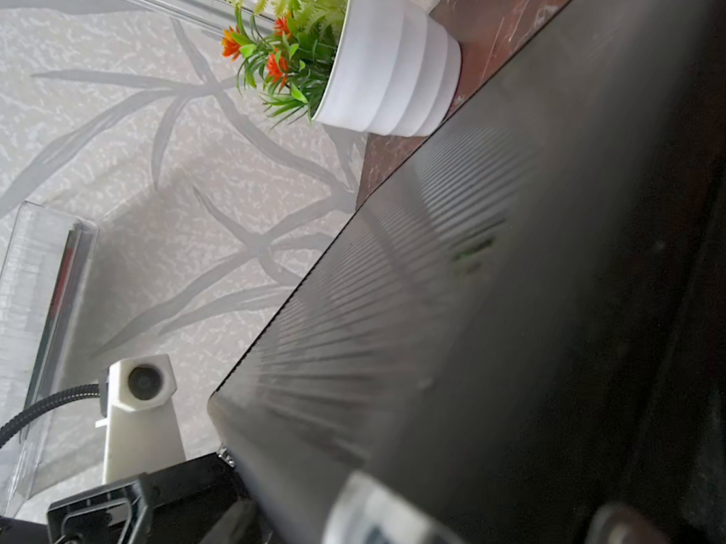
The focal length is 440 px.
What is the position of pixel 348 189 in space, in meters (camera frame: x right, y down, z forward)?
(-0.020, -0.126, 0.725)

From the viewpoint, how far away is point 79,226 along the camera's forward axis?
51.7 centimetres

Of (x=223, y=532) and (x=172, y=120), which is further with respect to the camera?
(x=172, y=120)

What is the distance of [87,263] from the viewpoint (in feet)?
1.959

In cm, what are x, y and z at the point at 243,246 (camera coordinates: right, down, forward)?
(-17.5, -3.5, 67.8)

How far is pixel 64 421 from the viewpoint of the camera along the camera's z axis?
61.7 centimetres

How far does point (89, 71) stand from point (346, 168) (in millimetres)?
362

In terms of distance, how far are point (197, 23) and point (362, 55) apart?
409mm

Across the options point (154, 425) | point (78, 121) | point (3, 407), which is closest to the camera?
point (154, 425)

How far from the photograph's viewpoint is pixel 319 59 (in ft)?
1.272

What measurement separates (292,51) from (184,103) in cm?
34.9

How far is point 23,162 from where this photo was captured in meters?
0.595

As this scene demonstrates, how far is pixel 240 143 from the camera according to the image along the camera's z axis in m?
0.674

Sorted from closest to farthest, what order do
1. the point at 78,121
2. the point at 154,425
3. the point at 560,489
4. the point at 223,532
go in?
1. the point at 560,489
2. the point at 223,532
3. the point at 154,425
4. the point at 78,121

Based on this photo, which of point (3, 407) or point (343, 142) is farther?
point (343, 142)

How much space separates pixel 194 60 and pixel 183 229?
0.740 feet

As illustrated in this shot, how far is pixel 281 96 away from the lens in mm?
429

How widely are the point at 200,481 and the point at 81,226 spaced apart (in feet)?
1.181

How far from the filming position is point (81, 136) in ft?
2.011

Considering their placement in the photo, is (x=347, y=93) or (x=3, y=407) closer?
(x=347, y=93)

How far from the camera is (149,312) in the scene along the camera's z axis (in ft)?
2.108

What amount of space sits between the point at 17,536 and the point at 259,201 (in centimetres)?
47.2

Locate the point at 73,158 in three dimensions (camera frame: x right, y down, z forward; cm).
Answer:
(-37.4, -13.8, 61.0)
